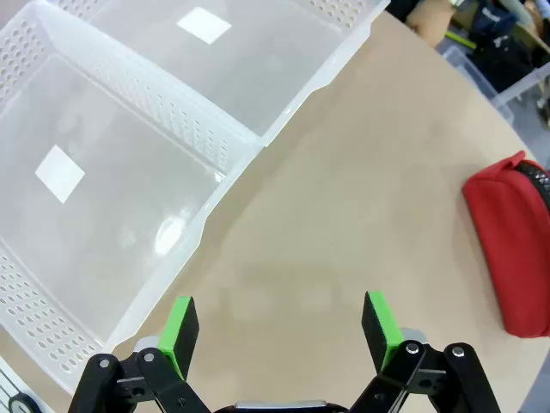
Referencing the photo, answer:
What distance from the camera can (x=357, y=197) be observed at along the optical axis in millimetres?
283

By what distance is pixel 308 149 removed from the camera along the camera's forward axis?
282mm

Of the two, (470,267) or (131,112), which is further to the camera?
(470,267)

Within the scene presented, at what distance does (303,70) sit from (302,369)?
0.924 ft

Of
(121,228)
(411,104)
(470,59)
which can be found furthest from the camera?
(470,59)

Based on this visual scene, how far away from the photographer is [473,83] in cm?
138.1

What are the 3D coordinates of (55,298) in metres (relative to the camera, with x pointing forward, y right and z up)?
(0.225, -0.198, -0.078)

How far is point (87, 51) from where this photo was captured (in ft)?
0.710

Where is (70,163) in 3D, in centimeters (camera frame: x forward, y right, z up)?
(24.4, -19.0, 4.5)

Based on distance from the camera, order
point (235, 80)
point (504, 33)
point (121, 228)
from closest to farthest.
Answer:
point (121, 228)
point (235, 80)
point (504, 33)

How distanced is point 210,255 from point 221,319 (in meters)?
0.055

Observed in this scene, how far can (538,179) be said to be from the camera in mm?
223

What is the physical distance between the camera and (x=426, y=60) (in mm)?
325

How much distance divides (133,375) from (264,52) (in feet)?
0.970

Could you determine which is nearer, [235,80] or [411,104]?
[235,80]

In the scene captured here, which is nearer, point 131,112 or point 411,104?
point 131,112

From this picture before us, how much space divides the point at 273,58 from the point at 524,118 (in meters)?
1.962

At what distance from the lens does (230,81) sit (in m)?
0.278

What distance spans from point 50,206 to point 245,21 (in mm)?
270

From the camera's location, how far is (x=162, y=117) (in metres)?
0.243

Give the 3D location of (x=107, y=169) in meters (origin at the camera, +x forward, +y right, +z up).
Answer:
(0.250, -0.149, 0.037)

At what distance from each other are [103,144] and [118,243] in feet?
0.299

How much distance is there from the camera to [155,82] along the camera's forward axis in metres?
0.200
